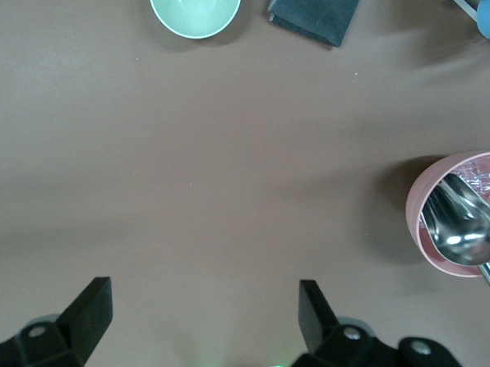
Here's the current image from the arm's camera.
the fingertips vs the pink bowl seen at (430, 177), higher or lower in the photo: lower
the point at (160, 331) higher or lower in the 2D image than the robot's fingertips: lower
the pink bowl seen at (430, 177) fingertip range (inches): 17.3
